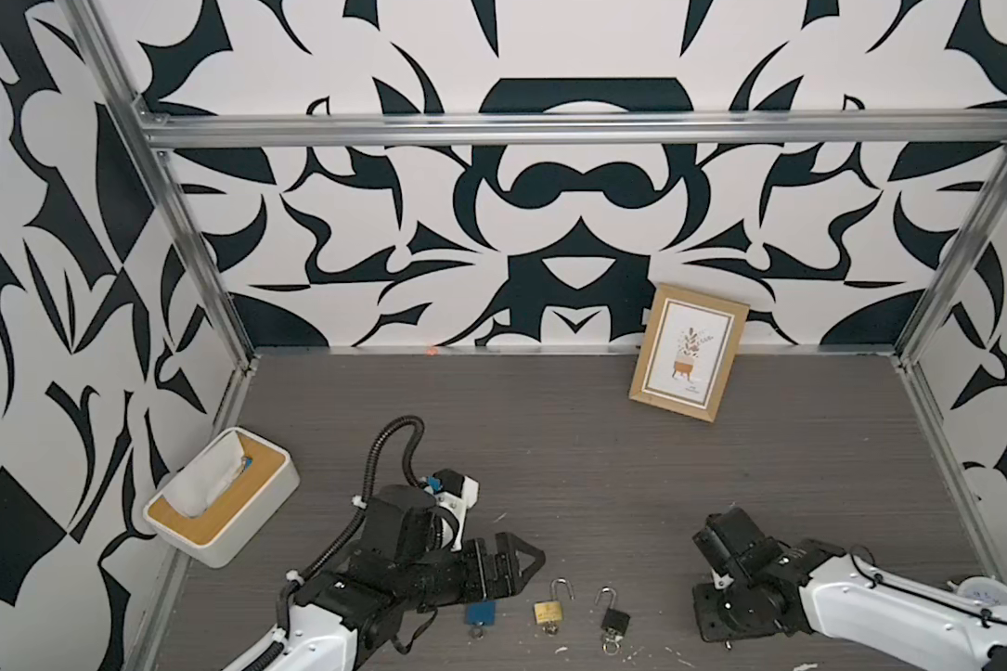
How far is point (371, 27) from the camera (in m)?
0.87
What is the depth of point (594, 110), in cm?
95.7
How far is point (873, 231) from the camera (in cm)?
110.9
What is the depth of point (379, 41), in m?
0.88
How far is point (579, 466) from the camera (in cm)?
109.7
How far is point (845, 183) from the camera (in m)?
1.04
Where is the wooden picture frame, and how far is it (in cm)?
(690, 349), 111.6 cm
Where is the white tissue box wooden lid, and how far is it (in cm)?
(204, 511), 97.4 cm
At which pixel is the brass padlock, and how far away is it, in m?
(549, 613), 0.927 m
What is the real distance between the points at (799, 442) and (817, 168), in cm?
41.4
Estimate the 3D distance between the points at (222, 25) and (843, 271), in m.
0.97
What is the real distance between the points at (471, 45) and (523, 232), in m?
0.29
